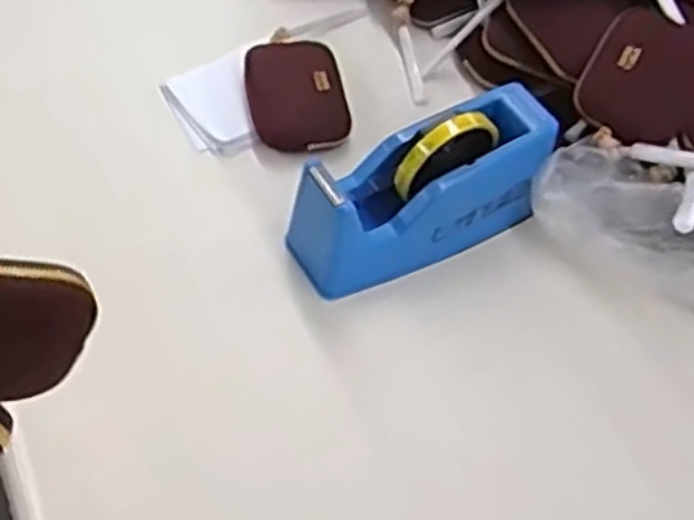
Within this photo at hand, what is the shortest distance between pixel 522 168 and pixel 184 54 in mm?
344

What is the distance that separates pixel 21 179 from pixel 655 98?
0.527 metres

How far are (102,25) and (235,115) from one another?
190 mm

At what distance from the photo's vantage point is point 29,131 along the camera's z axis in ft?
2.481

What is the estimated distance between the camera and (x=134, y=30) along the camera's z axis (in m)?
0.825

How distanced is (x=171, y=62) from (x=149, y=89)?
0.039 metres

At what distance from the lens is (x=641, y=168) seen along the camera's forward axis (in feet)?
2.302

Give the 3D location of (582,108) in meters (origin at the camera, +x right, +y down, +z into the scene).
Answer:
(0.186, -0.121, 0.707)

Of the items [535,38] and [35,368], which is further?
[535,38]

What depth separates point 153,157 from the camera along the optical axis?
29.32 inches

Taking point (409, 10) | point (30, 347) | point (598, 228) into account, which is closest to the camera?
point (30, 347)

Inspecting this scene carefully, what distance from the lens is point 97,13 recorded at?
834 millimetres

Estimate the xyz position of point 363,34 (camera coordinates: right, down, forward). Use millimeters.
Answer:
(15, -218, 844)

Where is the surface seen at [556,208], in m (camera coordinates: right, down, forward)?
(0.160, -0.039, 0.679)

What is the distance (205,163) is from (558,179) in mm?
289

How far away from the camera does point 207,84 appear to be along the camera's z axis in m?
0.768

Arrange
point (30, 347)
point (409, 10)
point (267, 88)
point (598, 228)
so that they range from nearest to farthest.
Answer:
1. point (30, 347)
2. point (598, 228)
3. point (267, 88)
4. point (409, 10)

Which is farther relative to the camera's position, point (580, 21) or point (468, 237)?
point (580, 21)

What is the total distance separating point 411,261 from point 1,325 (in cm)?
37.8

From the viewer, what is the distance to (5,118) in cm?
76.1

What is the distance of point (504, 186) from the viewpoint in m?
0.670

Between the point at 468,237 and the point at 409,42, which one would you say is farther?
the point at 409,42

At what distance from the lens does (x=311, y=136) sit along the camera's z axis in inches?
29.18
